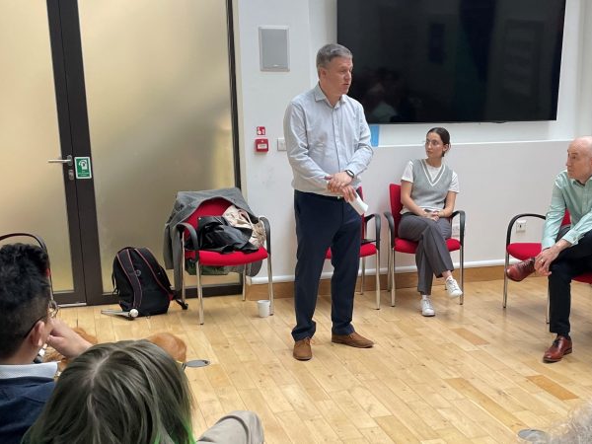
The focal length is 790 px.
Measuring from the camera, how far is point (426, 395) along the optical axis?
155 inches

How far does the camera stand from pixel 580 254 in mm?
4485

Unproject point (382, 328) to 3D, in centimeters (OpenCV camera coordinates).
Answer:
(56, 69, 511)

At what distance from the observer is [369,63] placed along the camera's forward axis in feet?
18.8

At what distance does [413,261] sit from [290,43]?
6.21 ft

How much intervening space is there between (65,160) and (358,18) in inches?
88.7

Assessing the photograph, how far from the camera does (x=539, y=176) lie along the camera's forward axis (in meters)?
6.11

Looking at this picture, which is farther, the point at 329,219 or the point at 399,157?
the point at 399,157

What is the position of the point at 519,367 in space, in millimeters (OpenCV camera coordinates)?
(1234, 806, 4291)

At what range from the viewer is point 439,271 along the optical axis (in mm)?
5463

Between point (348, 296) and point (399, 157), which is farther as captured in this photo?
point (399, 157)

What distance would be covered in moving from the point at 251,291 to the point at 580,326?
2.33 metres

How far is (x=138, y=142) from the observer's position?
18.7 feet

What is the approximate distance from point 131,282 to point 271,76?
66.5 inches

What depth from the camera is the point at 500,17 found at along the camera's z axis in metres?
5.87

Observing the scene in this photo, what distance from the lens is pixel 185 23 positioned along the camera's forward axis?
5.59m

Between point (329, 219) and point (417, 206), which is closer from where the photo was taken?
point (329, 219)

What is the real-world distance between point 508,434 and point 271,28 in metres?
3.23

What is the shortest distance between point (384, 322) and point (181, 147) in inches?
75.2

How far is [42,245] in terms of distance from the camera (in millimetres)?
5037

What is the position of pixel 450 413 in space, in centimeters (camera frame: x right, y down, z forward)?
(73, 90, 368)
